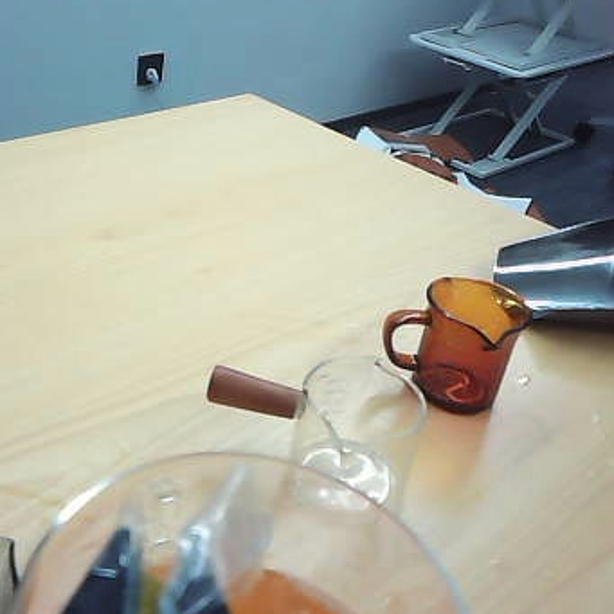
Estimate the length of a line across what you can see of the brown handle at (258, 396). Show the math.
Real span ≈ 4.8 cm
Endpoints: (209, 381), (301, 410)
Span in the image = √((301 - 209)² + (410 - 381)²) = 96 px
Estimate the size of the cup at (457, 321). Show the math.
Real span ≈ 7.3 cm
Endpoints: (424, 393), (476, 280)
Span in the image = √((476 - 424)² + (393 - 280)²) = 124 px
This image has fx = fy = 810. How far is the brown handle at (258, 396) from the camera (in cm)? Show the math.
Distance = focal length · real span / span in the image = 810 · 4.8 / 96 = 40.5 cm
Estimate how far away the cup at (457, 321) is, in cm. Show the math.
Distance = focal length · real span / span in the image = 810 · 7.3 / 124 = 47.7 cm
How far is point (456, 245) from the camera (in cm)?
66.5
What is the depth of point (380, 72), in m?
2.926
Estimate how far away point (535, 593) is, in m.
0.368
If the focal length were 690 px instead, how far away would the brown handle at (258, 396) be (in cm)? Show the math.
Distance = focal length · real span / span in the image = 690 · 4.8 / 96 = 34.5 cm
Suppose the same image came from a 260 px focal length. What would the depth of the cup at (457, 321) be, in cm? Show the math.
Distance = focal length · real span / span in the image = 260 · 7.3 / 124 = 15.3 cm
